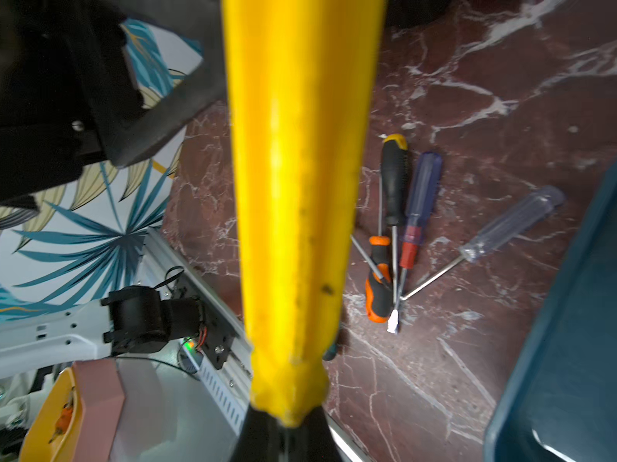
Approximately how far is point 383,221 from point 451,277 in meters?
0.081

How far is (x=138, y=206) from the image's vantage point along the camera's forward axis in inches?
23.81

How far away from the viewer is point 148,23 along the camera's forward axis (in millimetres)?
76

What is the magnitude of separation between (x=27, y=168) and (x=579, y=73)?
336mm

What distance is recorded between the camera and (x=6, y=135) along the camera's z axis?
0.074 meters

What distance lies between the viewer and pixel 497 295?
22.6 centimetres

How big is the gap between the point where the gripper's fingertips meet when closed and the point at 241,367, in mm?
345

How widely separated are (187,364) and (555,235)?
0.542 metres

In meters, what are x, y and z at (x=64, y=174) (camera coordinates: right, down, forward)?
(-0.091, -0.020, 0.090)

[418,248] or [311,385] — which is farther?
[418,248]

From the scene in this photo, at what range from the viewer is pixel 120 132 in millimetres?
96

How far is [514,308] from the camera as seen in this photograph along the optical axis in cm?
21.8

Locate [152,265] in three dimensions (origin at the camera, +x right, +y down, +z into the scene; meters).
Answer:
(-0.378, 0.076, 0.602)

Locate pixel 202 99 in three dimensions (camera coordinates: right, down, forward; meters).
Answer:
(-0.034, -0.039, 0.079)

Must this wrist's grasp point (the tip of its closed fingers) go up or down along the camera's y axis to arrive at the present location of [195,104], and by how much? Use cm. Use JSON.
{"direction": "up", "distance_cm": 8.7}

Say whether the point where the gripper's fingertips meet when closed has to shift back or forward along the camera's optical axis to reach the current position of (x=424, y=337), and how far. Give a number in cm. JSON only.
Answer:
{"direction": "forward", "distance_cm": 15.8}

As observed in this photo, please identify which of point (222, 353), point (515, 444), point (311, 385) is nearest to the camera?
point (311, 385)

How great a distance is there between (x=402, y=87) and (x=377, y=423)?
0.328 metres

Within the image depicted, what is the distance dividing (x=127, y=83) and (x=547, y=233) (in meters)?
0.282

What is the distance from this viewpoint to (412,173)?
0.272 meters

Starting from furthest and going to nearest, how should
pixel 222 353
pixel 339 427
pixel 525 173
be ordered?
1. pixel 222 353
2. pixel 339 427
3. pixel 525 173

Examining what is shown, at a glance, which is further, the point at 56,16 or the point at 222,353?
the point at 222,353

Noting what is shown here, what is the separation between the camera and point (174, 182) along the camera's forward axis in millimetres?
579

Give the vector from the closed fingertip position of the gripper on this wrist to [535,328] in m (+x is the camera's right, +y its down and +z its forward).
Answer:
(0.135, 0.003, 0.063)

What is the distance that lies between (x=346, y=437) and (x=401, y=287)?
17.0 centimetres

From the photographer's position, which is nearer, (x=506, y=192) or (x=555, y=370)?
(x=555, y=370)

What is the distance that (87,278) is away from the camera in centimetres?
58.0
